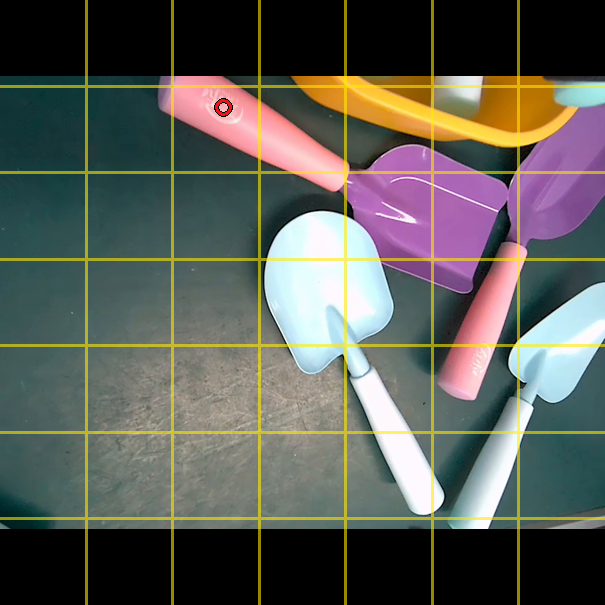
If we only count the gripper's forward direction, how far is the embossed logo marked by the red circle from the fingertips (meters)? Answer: That'd be 0.142 m.
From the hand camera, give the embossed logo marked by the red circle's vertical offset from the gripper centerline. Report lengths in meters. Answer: Move 0.072 m up.
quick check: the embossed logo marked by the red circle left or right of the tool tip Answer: Pretty sure it's left.
